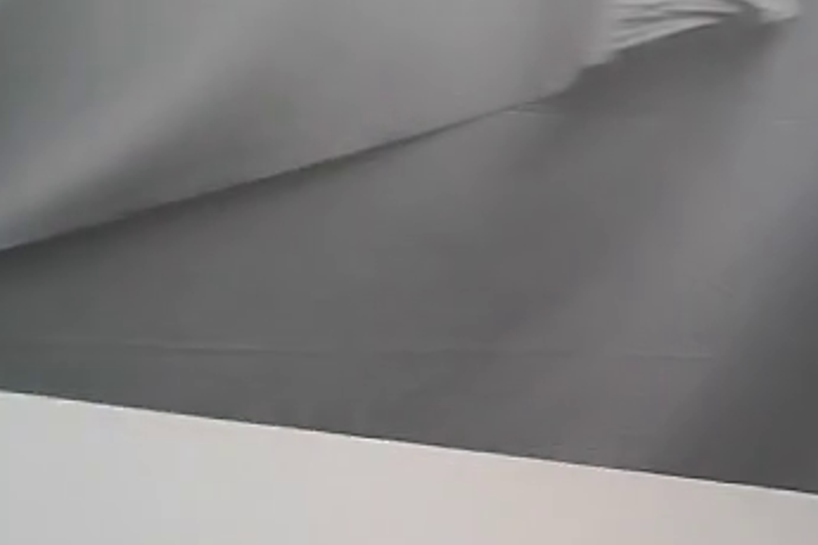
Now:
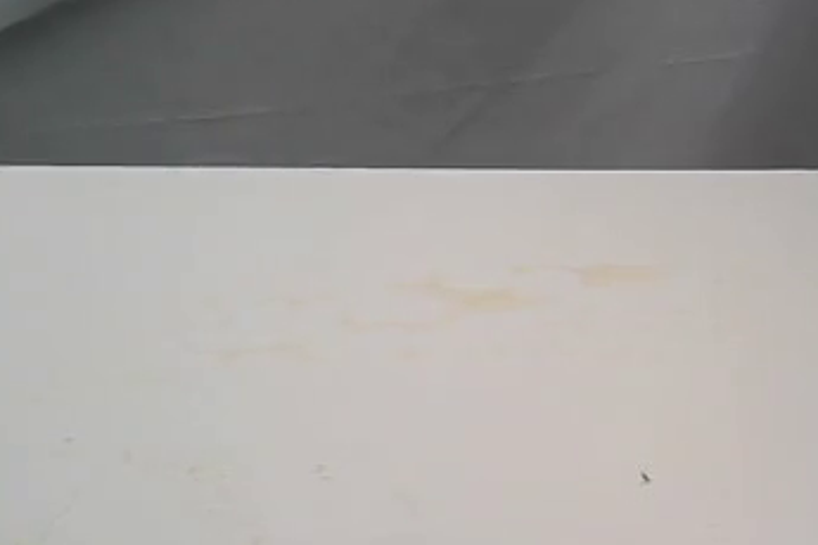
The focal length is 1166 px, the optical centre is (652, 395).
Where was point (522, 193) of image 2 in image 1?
[490, 479]
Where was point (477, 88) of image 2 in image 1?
[458, 354]
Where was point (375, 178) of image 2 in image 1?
[353, 448]
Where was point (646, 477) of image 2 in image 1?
out of view
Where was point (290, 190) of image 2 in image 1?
[270, 451]
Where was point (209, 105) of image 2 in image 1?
[200, 337]
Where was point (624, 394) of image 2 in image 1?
out of view
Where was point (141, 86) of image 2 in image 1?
[138, 312]
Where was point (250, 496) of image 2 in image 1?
out of view
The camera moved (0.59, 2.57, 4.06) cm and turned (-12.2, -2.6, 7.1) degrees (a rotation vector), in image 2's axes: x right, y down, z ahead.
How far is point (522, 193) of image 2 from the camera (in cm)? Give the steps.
Match in image 1: (490, 479)
Lens distortion: small
Corrected for the turn = (490, 479) rotated by (12.2, 2.6, -7.1) degrees = (539, 247)
Shift in y = 247 - 193 = 54 px
Pixels from centre = 247 - 395 = -148 px
Depth = (focal length * move down - pixels from centre * move ahead) / shift = (1166 * 2.57 - (-148) * 4.06) / 54 = (2996.62 - (-600.88)) / 54 = 3597.5 / 54 = 66.6 cm
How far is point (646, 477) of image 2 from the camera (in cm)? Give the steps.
Match in image 1: out of view, so can't triangulate
Estimated depth ≈ 44.7 cm
